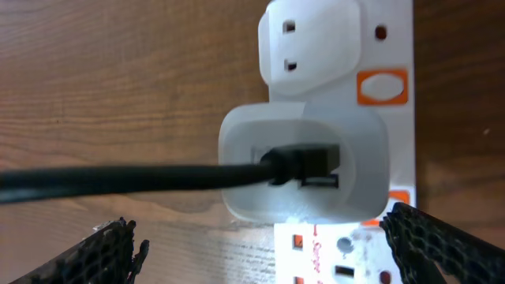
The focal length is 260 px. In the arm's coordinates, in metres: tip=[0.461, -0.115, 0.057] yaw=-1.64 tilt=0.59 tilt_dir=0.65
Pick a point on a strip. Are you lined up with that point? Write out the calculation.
Strip: pixel (391, 54)
Spot straight below the gripper: (258, 227)
Gap right in the picture ≈ 0.050 m
Gap up in the picture ≈ 0.073 m
Picture right, in the arm's axes = (cos(yaw), sin(yaw)) = (cos(-1.64), sin(-1.64)) = (-0.069, -0.998)
Picture up, in the arm's axes = (-sin(yaw), cos(yaw)) = (0.998, -0.069)
Move = gap right * picture right + gap up * picture up = 0.050 * (-0.069, -0.998) + 0.073 * (0.998, -0.069) = (0.069, -0.055) m
New position = tip + move = (0.461, -0.115) + (0.069, -0.055) = (0.530, -0.170) m
Distance to move = sqrt(0.069^2 + (-0.055)^2) = 0.088 m
Lined up (within 0.02 m)? 0.088 >= 0.02, so no
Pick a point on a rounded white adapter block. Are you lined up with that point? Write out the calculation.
Rounded white adapter block: pixel (356, 142)
Spot straight below the gripper: (258, 227)
Gap right in the picture ≈ 0.037 m
Gap up in the picture ≈ 0.035 m
Picture right, in the arm's axes = (cos(yaw), sin(yaw)) = (cos(-1.64), sin(-1.64)) = (-0.069, -0.998)
Picture up, in the arm's axes = (-sin(yaw), cos(yaw)) = (0.998, -0.069)
Move = gap right * picture right + gap up * picture up = 0.037 * (-0.069, -0.998) + 0.035 * (0.998, -0.069) = (0.032, -0.039) m
New position = tip + move = (0.461, -0.115) + (0.032, -0.039) = (0.493, -0.154) m
Distance to move = sqrt(0.032^2 + (-0.039)^2) = 0.050 m
Lined up (within 0.02 m)? 0.050 >= 0.02, so no
